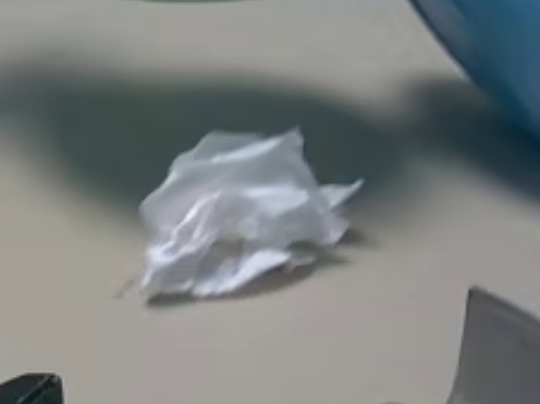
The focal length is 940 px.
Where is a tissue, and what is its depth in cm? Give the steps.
Pixel: (237, 213)
Endpoints: (245, 135), (253, 278)
Size in pixels = sqrt((253 - 245)^2 + (278 - 135)^2) = 143 px
Physical size ≈ 5.6 cm
Distance = focal length * physical size / size in pixels = 940 * 5.6 / 143 = 36.8 cm
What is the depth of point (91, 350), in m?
0.32
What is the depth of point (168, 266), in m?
0.34
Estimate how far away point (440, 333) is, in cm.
34.7
